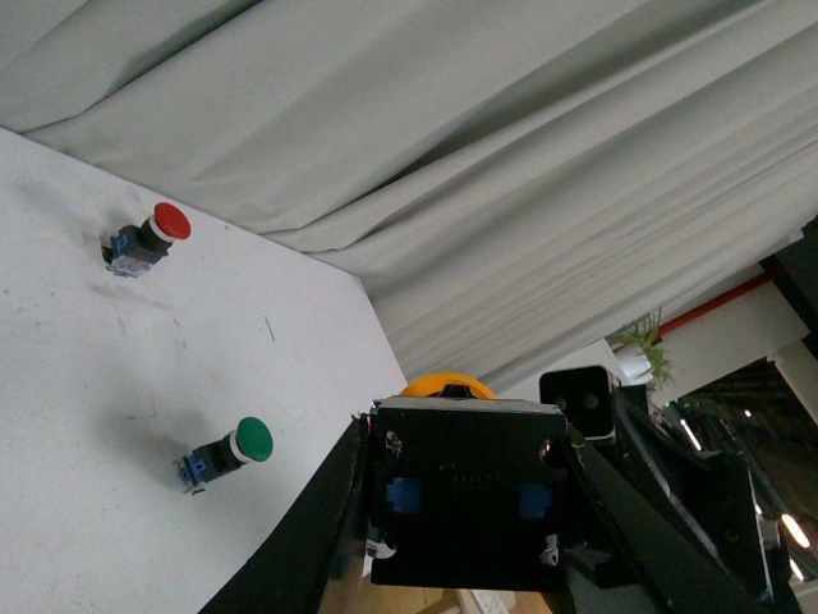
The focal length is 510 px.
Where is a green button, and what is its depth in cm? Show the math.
Pixel: (253, 438)
Edges: (254, 418), (254, 459)
Apparent span = 459 − 418 = 41 px
Real span ≈ 3.3 cm
Distance from the camera = focal length × real span / apparent span = 510 × 3.3 / 41 = 41.0 cm
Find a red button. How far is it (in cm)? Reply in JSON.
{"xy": [171, 220], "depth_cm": 45.5}
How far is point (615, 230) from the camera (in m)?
1.09
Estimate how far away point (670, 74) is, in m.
0.70
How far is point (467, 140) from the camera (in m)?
0.70
